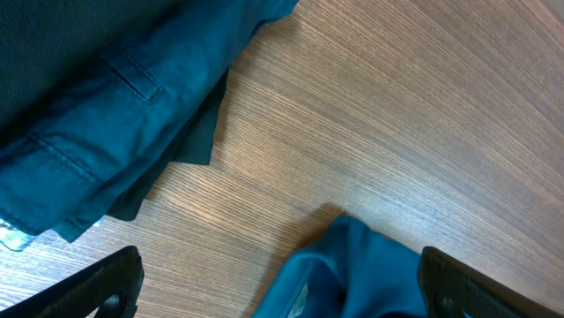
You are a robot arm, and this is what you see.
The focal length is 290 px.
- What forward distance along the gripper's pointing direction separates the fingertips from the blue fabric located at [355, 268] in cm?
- 13.6 cm.
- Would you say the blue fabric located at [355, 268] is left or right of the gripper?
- Right.
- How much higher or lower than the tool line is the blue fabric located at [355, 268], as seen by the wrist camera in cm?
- 14.9 cm down.
